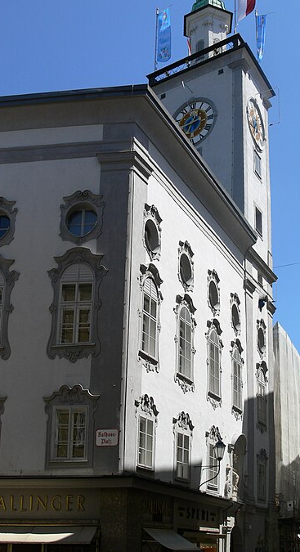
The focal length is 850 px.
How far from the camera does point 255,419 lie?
132ft

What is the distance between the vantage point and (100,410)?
80.5 ft

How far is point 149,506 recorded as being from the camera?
26.0m

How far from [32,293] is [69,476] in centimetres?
569

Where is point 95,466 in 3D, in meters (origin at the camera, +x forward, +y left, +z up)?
(24.04, 1.53, -5.33)

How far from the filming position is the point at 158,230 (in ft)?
95.2

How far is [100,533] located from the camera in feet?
77.7

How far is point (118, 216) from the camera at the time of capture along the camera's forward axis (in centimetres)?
2643

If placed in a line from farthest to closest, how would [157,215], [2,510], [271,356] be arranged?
[271,356], [157,215], [2,510]

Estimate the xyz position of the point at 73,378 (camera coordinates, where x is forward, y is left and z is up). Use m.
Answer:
(25.05, 2.22, -2.99)

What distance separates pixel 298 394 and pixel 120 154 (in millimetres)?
29989

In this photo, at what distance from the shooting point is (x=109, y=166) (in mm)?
27070

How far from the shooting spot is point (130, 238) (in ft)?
86.2

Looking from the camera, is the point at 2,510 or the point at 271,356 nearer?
the point at 2,510

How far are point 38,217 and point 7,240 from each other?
122cm

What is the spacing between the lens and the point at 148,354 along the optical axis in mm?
26778

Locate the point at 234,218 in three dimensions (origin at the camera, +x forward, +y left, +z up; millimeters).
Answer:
(38428, -3792, 2578)

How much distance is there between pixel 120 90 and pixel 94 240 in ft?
16.4

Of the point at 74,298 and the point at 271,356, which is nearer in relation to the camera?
the point at 74,298

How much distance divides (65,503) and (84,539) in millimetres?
1410

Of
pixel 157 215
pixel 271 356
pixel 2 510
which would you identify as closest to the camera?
pixel 2 510

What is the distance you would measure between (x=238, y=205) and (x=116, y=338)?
64.0ft

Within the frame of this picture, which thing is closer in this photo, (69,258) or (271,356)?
(69,258)
